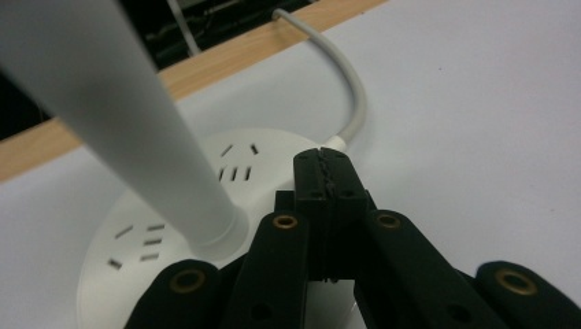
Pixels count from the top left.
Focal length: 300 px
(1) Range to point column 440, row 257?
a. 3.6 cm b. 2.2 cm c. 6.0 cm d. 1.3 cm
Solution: c
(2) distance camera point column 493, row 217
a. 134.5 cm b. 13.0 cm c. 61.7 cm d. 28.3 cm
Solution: b
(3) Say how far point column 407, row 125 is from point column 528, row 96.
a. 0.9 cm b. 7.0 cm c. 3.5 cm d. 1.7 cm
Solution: b
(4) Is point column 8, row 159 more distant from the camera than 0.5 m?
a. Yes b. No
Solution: b
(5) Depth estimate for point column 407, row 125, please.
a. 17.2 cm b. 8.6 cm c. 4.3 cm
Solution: a
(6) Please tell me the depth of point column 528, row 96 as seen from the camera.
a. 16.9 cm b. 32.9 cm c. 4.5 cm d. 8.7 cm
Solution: a
